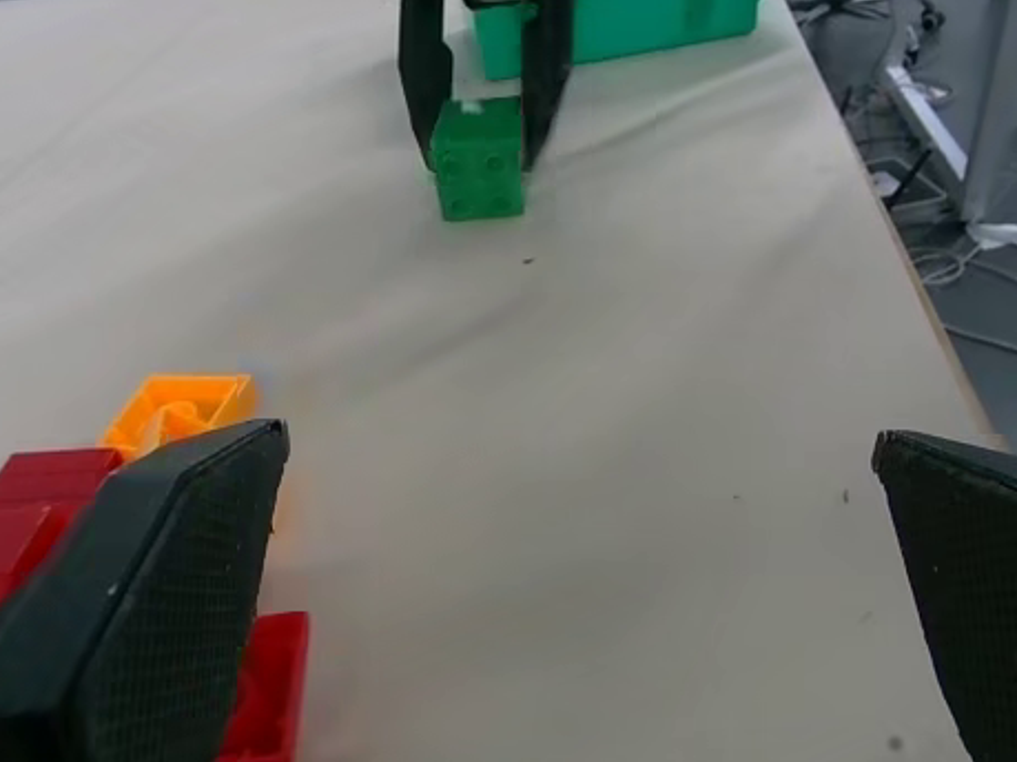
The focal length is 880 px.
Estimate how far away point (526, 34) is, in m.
0.325
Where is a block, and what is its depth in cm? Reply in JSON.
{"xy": [475, 162], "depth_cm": 32.3}
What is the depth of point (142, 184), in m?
0.438
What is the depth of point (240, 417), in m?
0.249
